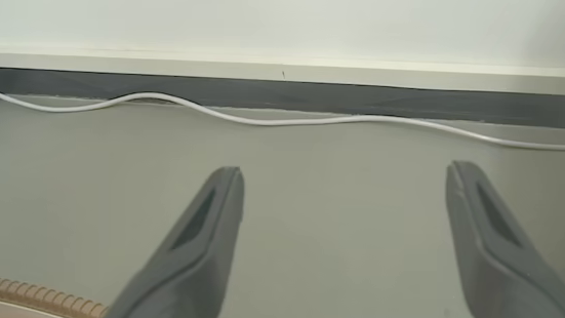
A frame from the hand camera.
- the surface at (209, 76) depth from viewpoint (centimetres): 62
- distance from camera to the surface at (139, 130) (centimetres): 64
- depth at the surface at (321, 251) (centimetres): 47
